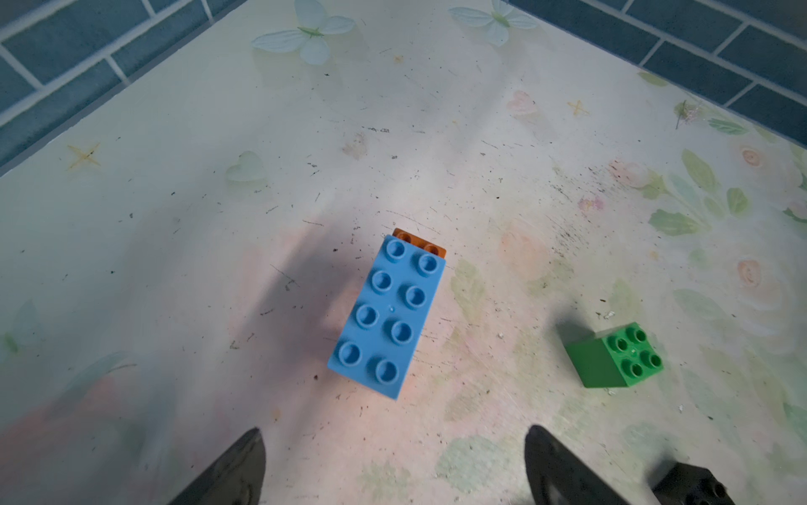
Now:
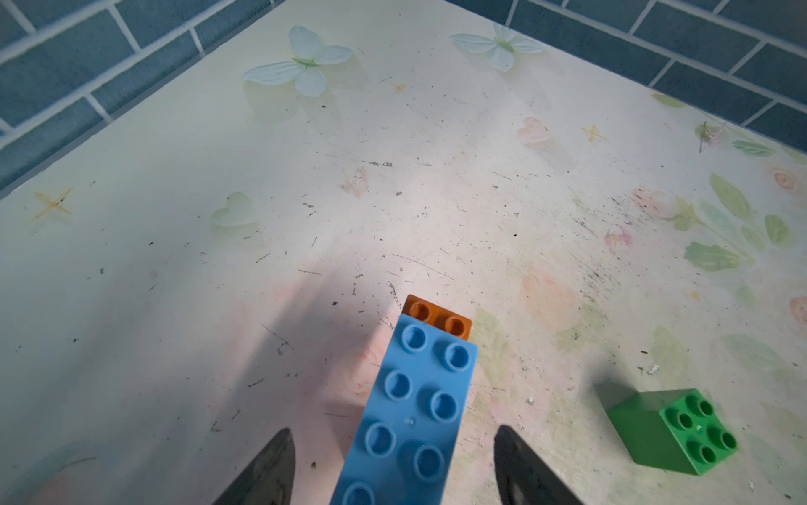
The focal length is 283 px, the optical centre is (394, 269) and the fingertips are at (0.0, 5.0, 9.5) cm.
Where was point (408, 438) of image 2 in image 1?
[388, 317]
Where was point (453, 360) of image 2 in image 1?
[426, 267]
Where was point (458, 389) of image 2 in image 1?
[428, 287]
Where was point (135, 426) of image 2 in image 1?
[166, 342]
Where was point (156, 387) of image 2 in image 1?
[183, 312]
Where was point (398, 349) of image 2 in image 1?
[383, 258]
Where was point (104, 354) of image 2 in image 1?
[137, 284]
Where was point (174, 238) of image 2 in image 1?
[193, 190]
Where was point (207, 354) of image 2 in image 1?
[225, 287]
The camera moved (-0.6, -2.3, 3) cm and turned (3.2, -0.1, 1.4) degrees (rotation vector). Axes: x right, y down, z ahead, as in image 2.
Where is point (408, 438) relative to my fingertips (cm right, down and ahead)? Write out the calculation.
In image 1: (388, 317)
Lens distortion: small
Corrected for the turn = (388, 317) rotated by (-3.2, 0.1, -1.4) degrees = (390, 334)
Parallax in y = 334 - 438 = -104 px
Pixels from centre = 334 - 269 = 65 px
Depth = (focal length * move down - pixels from centre * move ahead) / parallax = (283 * (-2.3) - 65 * 3) / (-104) = (-650.9 - 195) / (-104) = -845.9 / (-104) = 8.1 cm
Right of the camera: about 0.4 cm
Down from the camera: about 4.5 cm
Offset = (right, down, depth) - fingertips = (0.4, 4.5, 8.1) - (0.0, 5.0, 9.5) = (0.4, -0.5, -1.4) cm
Is that point where the fingertips would close? maybe
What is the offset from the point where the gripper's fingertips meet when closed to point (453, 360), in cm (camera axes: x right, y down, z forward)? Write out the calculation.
In image 1: (426, 267)
Lens distortion: small, but non-square pixels can throw off triangulation
Estimated depth: about 9.8 cm
Right of the camera: about 2.1 cm
Down from the camera: about 3.0 cm
Offset = (right, down, depth) - fingertips = (2.1, 3.0, 9.8) - (0.0, 5.0, 9.5) = (2.1, -2.0, 0.3) cm
Is that point where the fingertips would close? maybe
